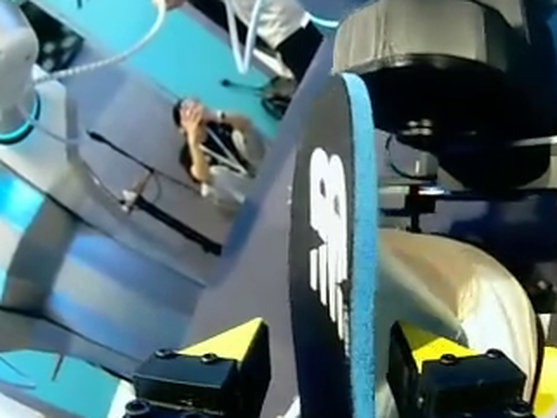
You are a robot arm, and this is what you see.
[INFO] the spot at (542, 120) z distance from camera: 105 millimetres.
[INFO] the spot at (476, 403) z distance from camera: 67 millimetres.
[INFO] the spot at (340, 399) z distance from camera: 83 millimetres.
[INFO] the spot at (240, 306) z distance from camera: 400 millimetres.
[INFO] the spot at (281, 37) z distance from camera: 950 millimetres.
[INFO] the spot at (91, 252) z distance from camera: 685 millimetres.
